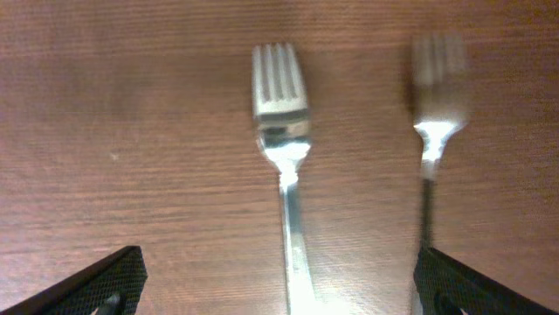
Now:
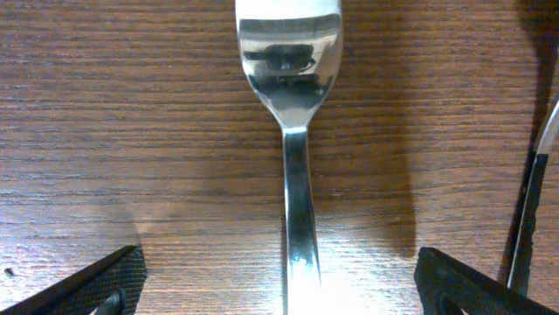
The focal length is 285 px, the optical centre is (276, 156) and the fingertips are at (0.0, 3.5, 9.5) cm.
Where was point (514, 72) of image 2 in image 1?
[404, 136]
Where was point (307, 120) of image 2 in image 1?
[298, 165]
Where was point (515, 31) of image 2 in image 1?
[401, 114]
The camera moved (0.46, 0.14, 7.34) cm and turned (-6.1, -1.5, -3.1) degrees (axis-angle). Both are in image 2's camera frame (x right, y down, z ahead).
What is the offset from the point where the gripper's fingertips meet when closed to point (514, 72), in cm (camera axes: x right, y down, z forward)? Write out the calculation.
Same point in image 1: (404, 136)
Lens distortion: small
With the camera's turn undone = (404, 136) rotated by (6.1, 1.5, 3.1) degrees = (416, 112)
Parallax in x = 416 - 514 = -98 px
Pixels from centre = 416 - 276 = 140 px
Depth = (focal length * move right - pixels from centre * move ahead) / parallax = (285 * 0.46 - 140 * 7.34) / (-98) = (131.1 - 1027.6) / (-98) = -896.5 / (-98) = 9.1 cm
Right of the camera = (x - centre x) * depth / focal length = (514 - 276) * 9.1 / 285 = 7.6 cm
Down from the camera = (y - centre y) * depth / focal length = (72 - 156) * 9.1 / 285 = -2.7 cm
Offset = (right, down, depth) - fingertips = (7.6, -2.7, 9.1) - (0.0, 3.5, 9.5) = (7.6, -6.2, -0.4) cm
Between the fingers? no
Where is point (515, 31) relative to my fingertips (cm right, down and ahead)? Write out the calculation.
Same point in image 1: (401, 114)
Lens distortion: small
With the camera's turn undone = (401, 114) rotated by (6.1, 1.5, 3.1) degrees = (416, 89)
Parallax in x = 416 - 515 = -99 px
Pixels from centre = 416 - 276 = 140 px
Depth = (focal length * move right - pixels from centre * move ahead) / parallax = (285 * 0.46 - 140 * 7.34) / (-99) = (131.1 - 1027.6) / (-99) = -896.5 / (-99) = 9.1 cm
Right of the camera = (x - centre x) * depth / focal length = (515 - 276) * 9.1 / 285 = 7.6 cm
Down from the camera = (y - centre y) * depth / focal length = (31 - 156) * 9.1 / 285 = -4.0 cm
Offset = (right, down, depth) - fingertips = (7.6, -4.0, 9.1) - (0.0, 3.5, 9.5) = (7.6, -7.5, -0.4) cm
Between the fingers? no
